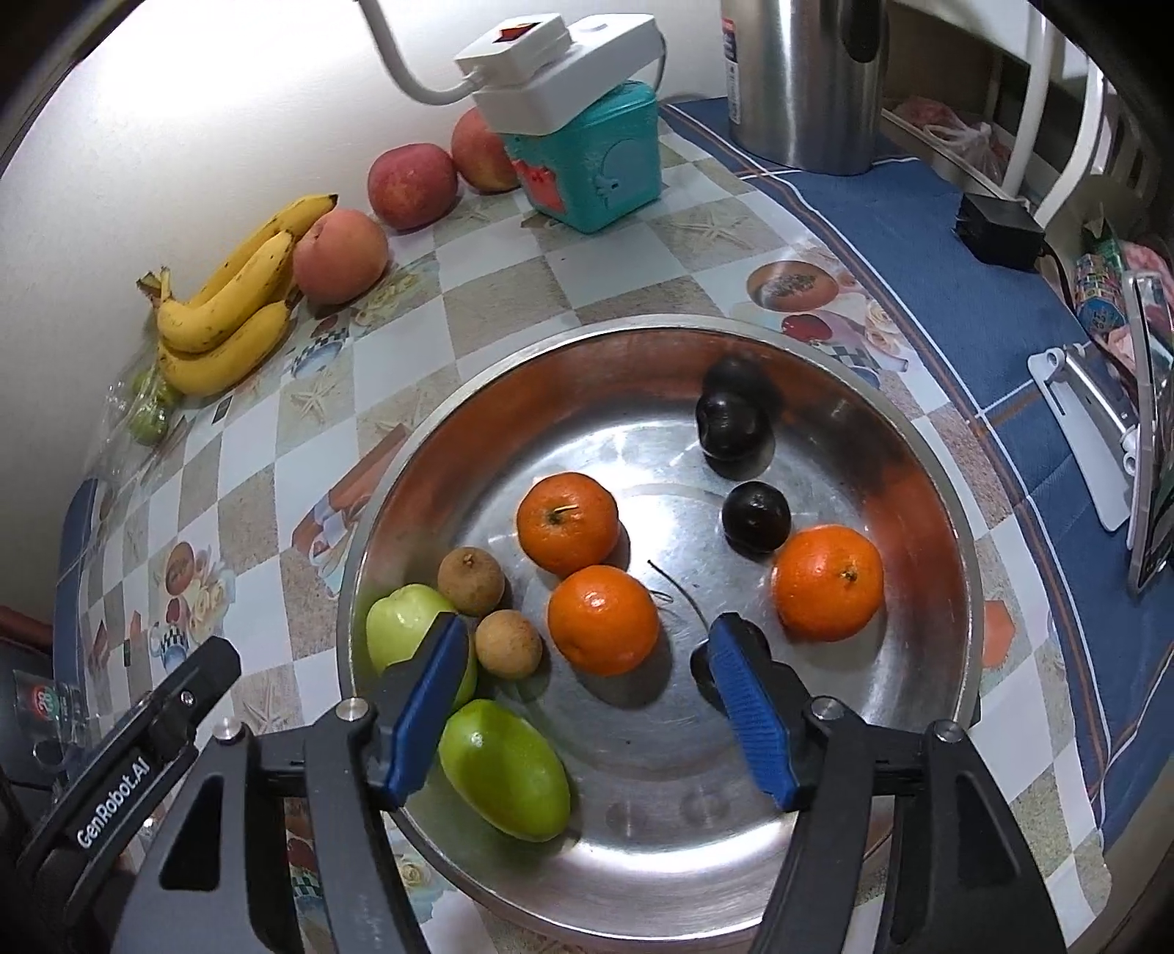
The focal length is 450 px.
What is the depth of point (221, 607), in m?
0.209
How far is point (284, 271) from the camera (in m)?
0.255
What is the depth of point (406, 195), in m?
0.255
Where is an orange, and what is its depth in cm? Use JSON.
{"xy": [601, 614], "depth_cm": 13.3}
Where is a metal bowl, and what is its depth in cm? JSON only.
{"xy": [670, 853], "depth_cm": 12.8}
